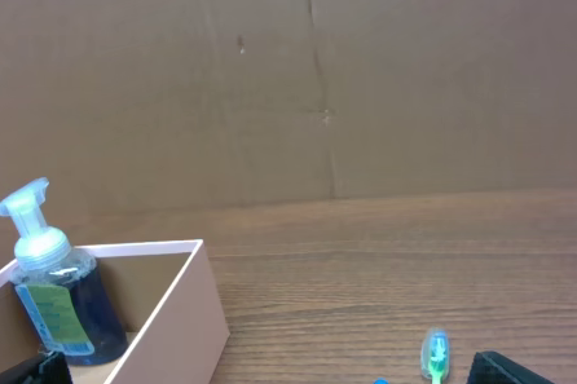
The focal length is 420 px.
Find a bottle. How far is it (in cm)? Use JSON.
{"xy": [54, 277], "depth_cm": 35.2}
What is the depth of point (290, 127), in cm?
59.9
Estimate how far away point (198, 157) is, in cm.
65.6
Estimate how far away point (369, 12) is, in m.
0.51
